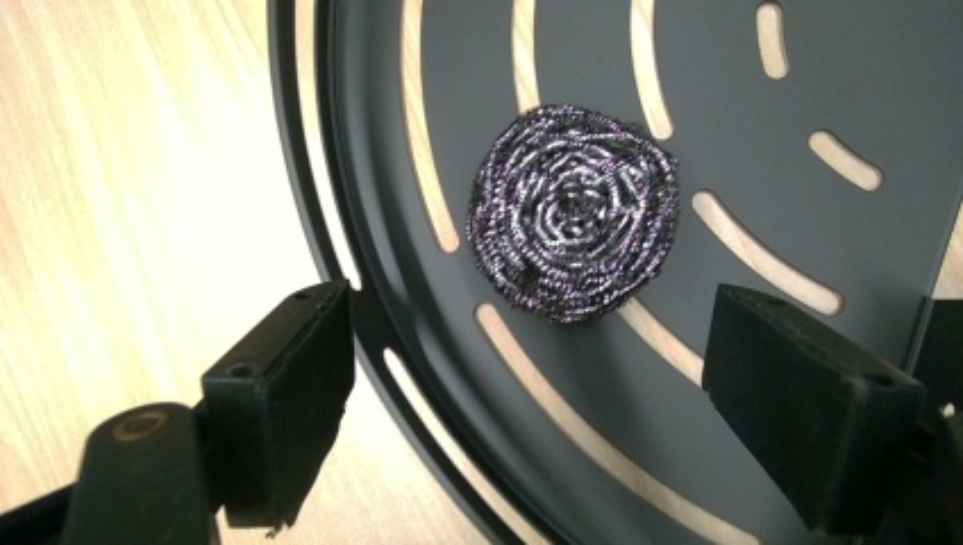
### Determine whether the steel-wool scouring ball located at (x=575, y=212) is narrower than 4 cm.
no

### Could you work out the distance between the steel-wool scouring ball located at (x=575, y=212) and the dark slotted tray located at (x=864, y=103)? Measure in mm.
About 107 mm.

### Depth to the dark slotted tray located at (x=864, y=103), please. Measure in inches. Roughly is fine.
Approximately 6 in.

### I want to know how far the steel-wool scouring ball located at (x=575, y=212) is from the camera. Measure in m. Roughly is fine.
0.13 m from the camera.

